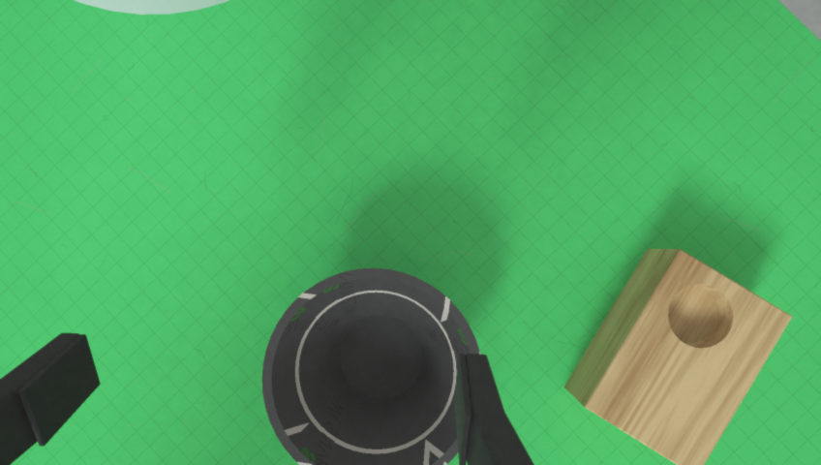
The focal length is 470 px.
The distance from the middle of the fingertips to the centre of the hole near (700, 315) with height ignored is 15.8 cm.
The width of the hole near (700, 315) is 2.6 cm.
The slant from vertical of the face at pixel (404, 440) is 27°.
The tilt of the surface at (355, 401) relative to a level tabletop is 63°.
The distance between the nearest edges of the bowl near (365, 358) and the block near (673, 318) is 4.6 cm.
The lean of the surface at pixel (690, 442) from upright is 90°.
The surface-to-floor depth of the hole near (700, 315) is 1.0 cm.
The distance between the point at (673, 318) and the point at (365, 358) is 13.9 cm.
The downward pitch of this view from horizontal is 87°.
